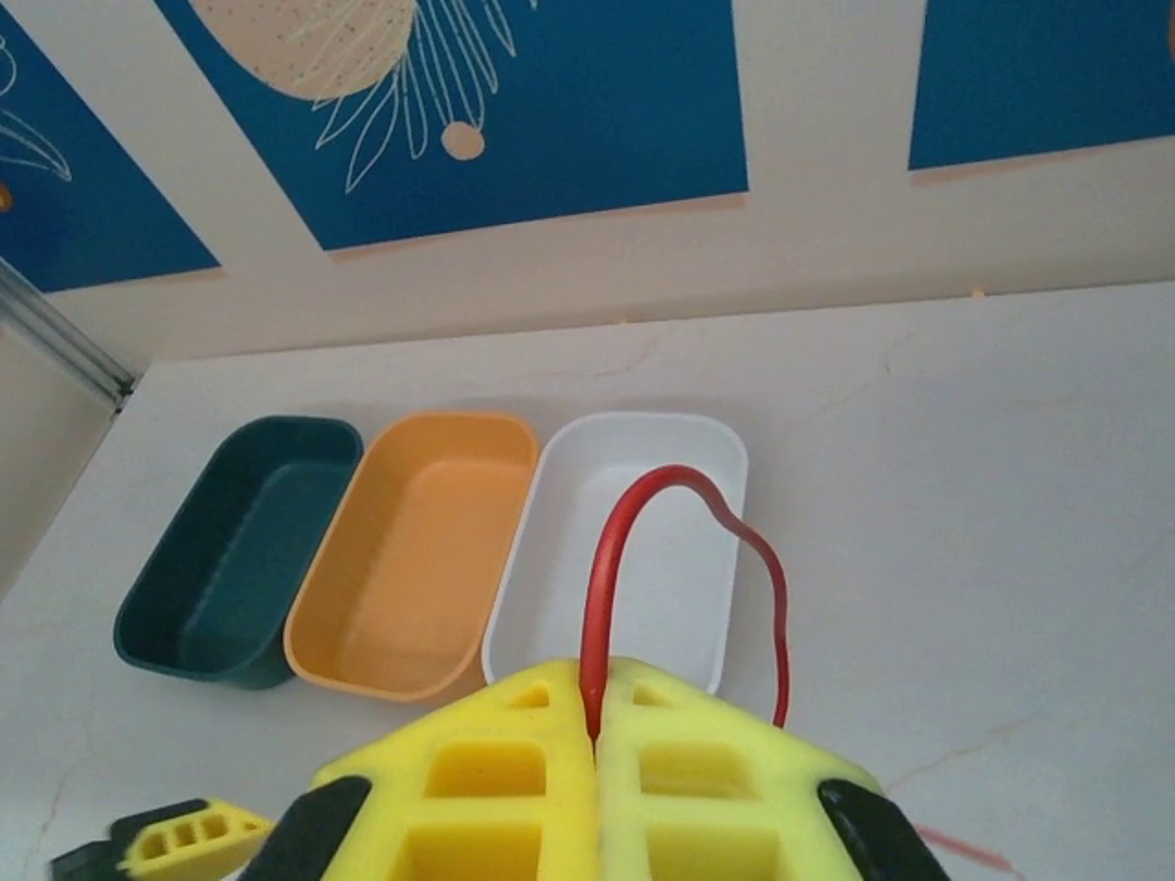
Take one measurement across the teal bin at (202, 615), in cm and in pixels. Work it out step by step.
Physical span ≈ 24.2 cm
Opposite edges: (193, 679), (277, 416)
Apparent span = √((277 − 193)² + (679 − 416)²) = 276 px
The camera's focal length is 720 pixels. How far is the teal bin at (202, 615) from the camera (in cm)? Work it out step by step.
Distance = focal length × physical span ÷ apparent span = 720 × 24.2 ÷ 276 = 63.1 cm
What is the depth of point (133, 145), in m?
0.64
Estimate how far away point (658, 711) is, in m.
0.08
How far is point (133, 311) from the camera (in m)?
0.82
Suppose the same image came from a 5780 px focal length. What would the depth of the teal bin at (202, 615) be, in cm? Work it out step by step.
Distance = focal length × physical span ÷ apparent span = 5780 × 24.2 ÷ 276 = 506.8 cm
